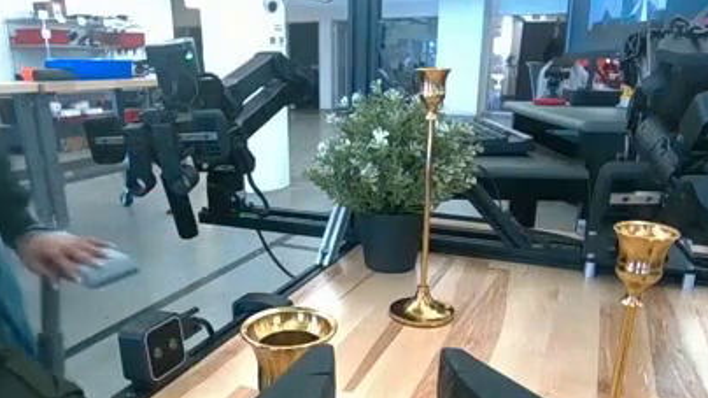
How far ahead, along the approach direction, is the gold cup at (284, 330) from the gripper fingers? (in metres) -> Estimated 0.088 m.
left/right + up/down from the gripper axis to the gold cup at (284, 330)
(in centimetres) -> Shift 2.8 cm left and 3.5 cm down.
